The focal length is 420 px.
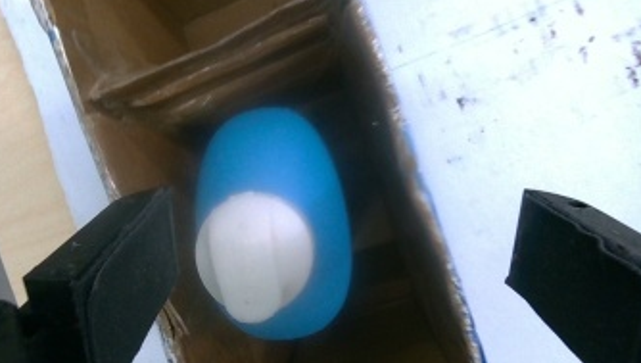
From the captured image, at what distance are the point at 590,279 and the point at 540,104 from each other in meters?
0.253

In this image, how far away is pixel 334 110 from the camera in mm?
292

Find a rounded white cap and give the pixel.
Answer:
(254, 256)

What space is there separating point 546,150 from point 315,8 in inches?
8.67

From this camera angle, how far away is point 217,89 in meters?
0.193

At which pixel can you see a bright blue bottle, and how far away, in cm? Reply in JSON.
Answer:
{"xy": [279, 216], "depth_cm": 11.2}

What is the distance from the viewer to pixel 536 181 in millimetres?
296

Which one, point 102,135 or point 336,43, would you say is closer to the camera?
point 102,135

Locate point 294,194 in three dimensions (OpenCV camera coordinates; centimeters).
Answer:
(-0.8, 0.4, 12.3)

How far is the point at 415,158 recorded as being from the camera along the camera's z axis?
0.136 meters

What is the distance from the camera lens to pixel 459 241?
0.298 meters

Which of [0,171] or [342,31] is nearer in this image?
[342,31]

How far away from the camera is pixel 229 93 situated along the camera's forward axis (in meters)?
0.204

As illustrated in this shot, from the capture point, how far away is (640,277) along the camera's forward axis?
66 mm

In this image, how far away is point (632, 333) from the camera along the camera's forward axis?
0.068 m

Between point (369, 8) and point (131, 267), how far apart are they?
27.6cm

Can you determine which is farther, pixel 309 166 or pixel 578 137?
pixel 578 137

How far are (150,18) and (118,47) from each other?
70 mm

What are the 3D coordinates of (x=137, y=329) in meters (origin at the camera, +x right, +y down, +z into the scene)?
(-0.035, 0.028, 0.078)
